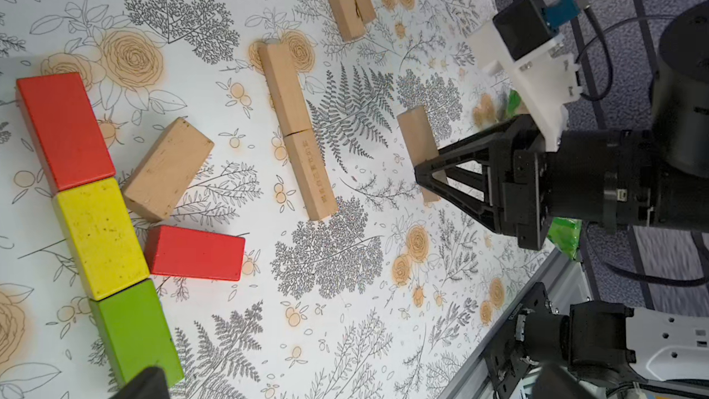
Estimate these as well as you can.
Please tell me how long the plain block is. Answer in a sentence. At full length, the plain block measures close to 62mm.
